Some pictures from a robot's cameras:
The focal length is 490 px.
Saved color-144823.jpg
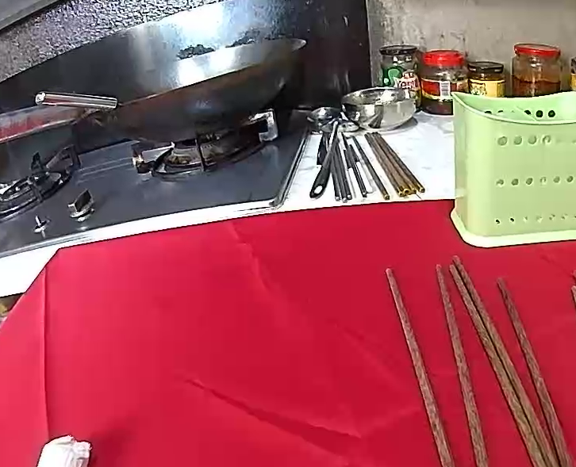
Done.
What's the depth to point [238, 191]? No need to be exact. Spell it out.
Sixty-four centimetres
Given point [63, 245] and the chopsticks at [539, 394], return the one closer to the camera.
The chopsticks at [539, 394]
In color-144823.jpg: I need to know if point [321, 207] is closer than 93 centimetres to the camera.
Yes
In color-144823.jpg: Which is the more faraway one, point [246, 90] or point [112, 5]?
Point [112, 5]
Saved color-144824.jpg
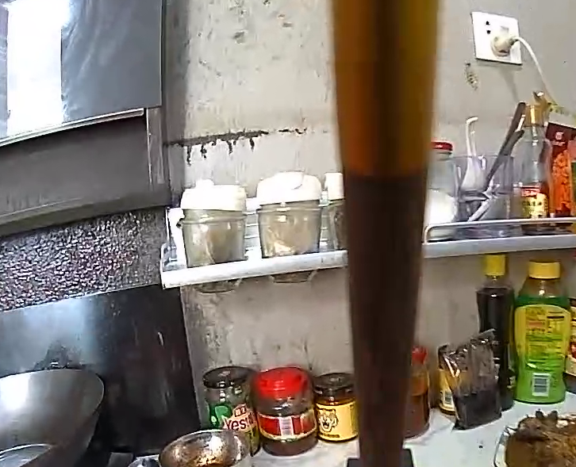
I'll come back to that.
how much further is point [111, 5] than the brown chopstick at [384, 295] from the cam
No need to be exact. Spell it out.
Fifty-five centimetres
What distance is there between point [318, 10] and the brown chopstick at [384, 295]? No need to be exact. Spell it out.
Seventy-four centimetres
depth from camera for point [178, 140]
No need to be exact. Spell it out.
Sixty-nine centimetres
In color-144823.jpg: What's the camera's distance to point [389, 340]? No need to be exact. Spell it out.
Thirty-five centimetres
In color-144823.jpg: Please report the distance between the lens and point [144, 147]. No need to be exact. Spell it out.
Seventy-six centimetres
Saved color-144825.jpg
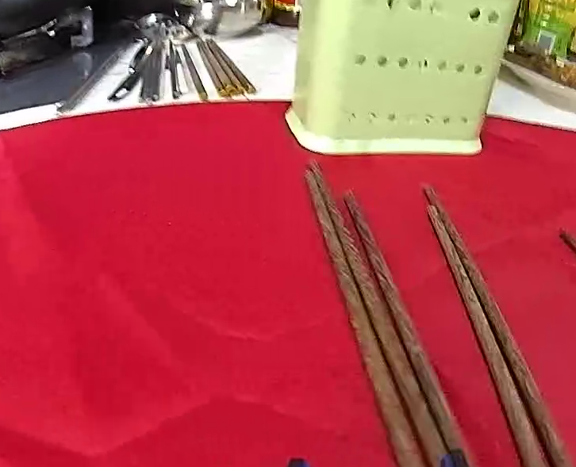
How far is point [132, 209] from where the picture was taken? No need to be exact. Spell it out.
Twenty-seven centimetres
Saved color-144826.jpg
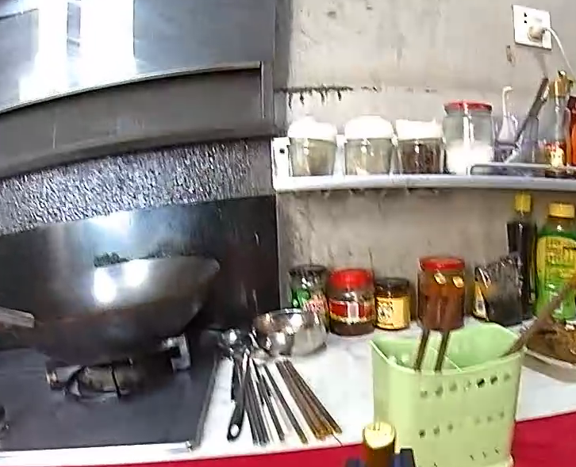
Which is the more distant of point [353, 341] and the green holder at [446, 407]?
Point [353, 341]
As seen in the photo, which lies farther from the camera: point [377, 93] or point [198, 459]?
Point [377, 93]
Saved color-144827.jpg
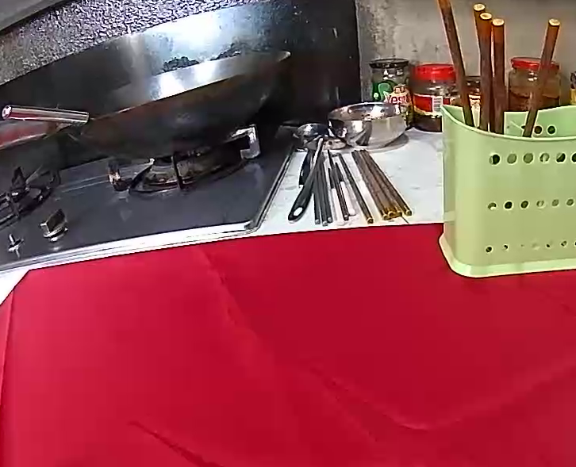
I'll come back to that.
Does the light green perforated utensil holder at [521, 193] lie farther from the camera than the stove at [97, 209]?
No
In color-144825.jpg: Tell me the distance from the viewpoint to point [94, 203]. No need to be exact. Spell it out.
Twenty-seven centimetres
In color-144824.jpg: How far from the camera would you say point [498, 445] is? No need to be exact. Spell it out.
Fifty-four centimetres
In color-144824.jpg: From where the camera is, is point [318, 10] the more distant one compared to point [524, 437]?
Yes
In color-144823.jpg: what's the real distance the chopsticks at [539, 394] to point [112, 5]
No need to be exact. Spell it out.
One hundred centimetres
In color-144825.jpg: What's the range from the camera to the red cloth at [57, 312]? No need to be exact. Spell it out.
Twenty centimetres
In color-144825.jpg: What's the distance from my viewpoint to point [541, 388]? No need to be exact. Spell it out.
Seventeen centimetres
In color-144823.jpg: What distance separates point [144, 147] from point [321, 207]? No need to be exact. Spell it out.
Thirty-five centimetres
